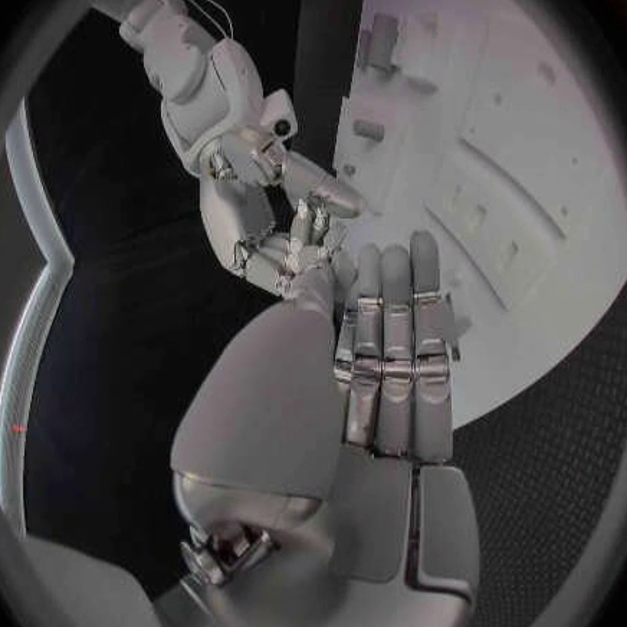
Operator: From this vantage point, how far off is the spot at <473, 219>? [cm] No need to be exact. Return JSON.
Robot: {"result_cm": 14}
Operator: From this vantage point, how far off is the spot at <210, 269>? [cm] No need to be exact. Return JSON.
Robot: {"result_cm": 99}
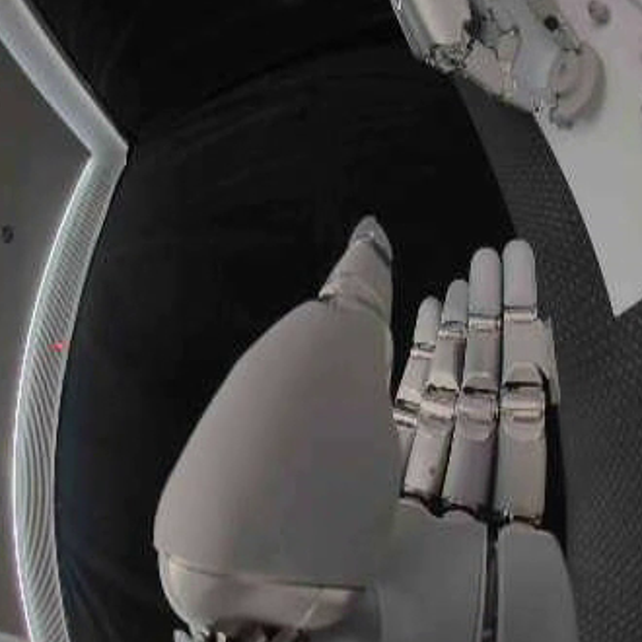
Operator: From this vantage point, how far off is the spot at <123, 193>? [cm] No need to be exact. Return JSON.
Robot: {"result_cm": 135}
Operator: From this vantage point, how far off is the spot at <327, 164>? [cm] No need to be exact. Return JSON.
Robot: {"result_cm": 90}
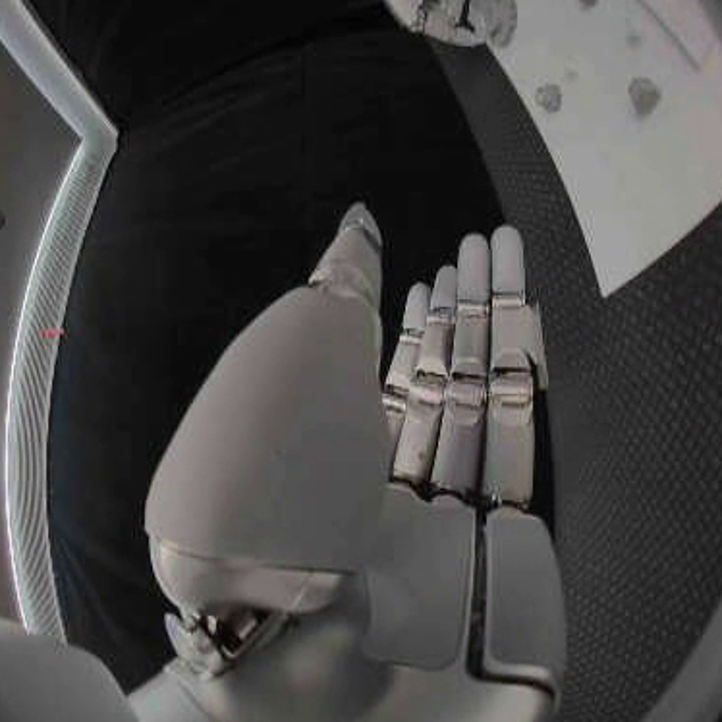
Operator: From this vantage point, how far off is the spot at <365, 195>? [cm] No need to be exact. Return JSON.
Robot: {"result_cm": 74}
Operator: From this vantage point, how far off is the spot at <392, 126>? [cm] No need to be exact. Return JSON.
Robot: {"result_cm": 79}
